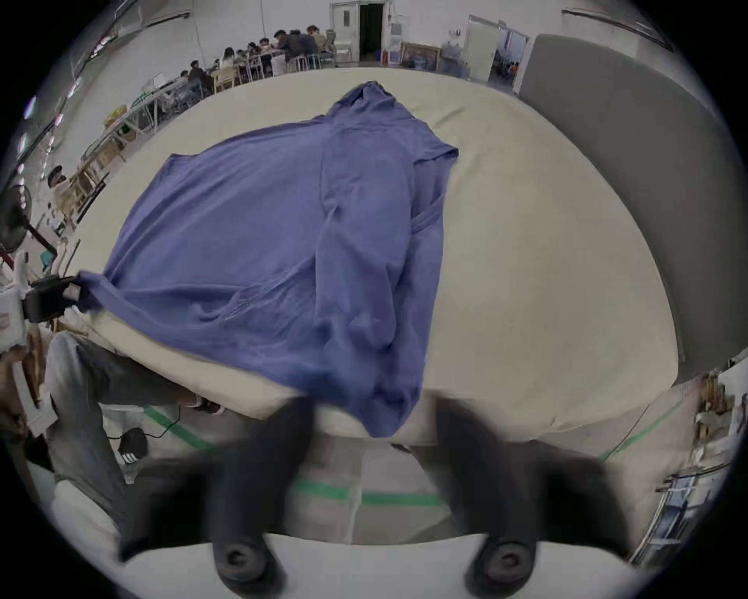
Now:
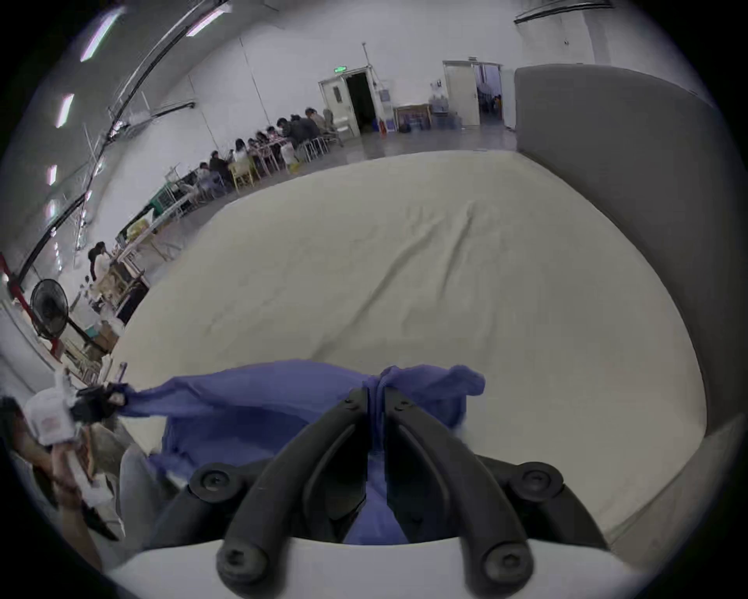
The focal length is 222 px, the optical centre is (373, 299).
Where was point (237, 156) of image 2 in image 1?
[222, 64]
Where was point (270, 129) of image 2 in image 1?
[264, 40]
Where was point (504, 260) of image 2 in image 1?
[491, 137]
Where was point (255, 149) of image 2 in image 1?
[244, 58]
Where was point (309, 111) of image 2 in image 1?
[311, 28]
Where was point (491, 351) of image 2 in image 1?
[477, 178]
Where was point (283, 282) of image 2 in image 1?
[263, 124]
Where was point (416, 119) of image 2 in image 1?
[423, 58]
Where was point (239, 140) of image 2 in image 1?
[228, 49]
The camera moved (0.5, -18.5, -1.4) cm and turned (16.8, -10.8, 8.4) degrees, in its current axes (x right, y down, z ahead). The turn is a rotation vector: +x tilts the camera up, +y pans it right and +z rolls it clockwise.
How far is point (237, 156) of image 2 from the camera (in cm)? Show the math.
In image 1: (222, 64)
Lens distortion: too large to triangulate
Estimated depth: about 380.8 cm
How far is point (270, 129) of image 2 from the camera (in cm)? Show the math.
In image 1: (264, 40)
Lens distortion: too large to triangulate
Estimated depth: about 441.0 cm
